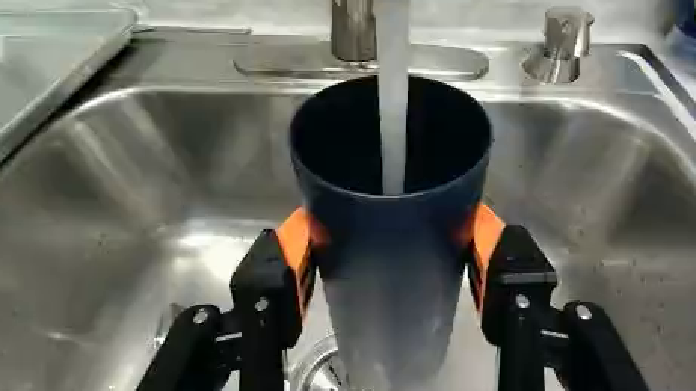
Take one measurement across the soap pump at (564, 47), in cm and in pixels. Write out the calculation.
Actual size ≈ 4.1 cm
Edges: (544, 39), (586, 57)
Size in pixels = sqrt((586 - 544)^2 + (57 - 39)^2) = 46 px
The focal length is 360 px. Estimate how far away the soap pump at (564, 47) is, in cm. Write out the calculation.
Distance = focal length * actual size / size in pixels = 360 * 4.1 / 46 = 32.1 cm
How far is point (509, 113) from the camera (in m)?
0.34
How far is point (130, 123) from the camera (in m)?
0.36
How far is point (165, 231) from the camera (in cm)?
43.0
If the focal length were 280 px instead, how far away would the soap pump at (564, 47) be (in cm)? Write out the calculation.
Distance = focal length * actual size / size in pixels = 280 * 4.1 / 46 = 25.0 cm
